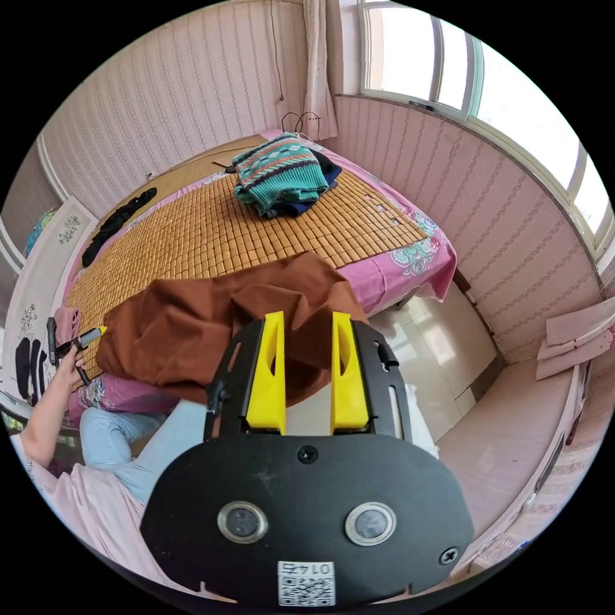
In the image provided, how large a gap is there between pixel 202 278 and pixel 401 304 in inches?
35.27

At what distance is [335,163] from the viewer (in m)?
0.68

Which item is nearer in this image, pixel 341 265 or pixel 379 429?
pixel 379 429

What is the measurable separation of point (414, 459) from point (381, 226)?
557 millimetres

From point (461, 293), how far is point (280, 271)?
1224 millimetres

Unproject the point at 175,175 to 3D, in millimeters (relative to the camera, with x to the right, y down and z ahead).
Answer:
(-1008, -1052, 884)

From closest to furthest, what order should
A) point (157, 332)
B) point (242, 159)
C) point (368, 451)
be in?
point (368, 451)
point (157, 332)
point (242, 159)

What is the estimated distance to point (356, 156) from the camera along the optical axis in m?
1.21

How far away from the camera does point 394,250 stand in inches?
17.13

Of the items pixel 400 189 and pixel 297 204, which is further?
pixel 400 189

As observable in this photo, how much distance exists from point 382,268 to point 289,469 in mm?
446

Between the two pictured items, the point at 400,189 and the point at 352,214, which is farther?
the point at 400,189

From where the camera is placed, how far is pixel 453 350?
79.7 centimetres

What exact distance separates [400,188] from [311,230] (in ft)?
3.64

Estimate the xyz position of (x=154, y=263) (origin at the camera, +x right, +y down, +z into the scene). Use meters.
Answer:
(-0.546, -0.180, 0.486)

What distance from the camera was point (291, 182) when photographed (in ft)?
1.48

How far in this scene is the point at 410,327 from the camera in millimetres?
870

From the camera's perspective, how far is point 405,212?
502mm

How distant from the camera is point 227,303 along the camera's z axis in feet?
1.17

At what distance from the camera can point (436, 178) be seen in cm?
71.1

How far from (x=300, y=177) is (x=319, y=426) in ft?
3.09

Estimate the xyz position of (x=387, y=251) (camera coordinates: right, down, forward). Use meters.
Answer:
(0.212, -0.166, 0.432)

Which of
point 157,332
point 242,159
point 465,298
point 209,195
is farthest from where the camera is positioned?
point 465,298
